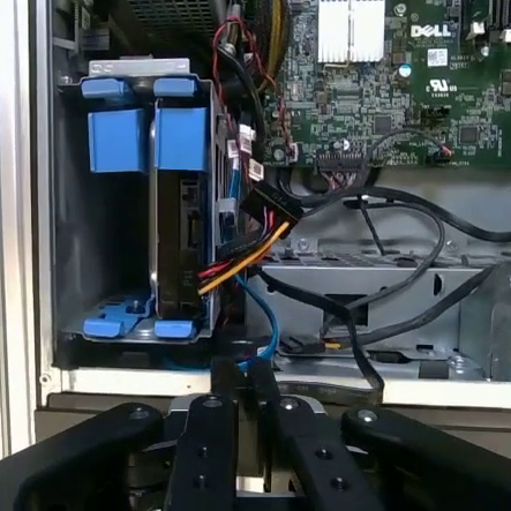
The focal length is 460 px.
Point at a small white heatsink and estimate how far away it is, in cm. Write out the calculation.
Location: (350, 29)
Edges: (317, 28), (384, 28)
Size in pixels = 384 - 317 = 67 px
True size ≈ 4.5 cm
Depth = focal length × true size / size in pixels = 460 × 4.5 / 67 = 30.9 cm
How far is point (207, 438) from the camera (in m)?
0.096
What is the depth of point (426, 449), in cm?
9.2
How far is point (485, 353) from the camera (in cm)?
21.2
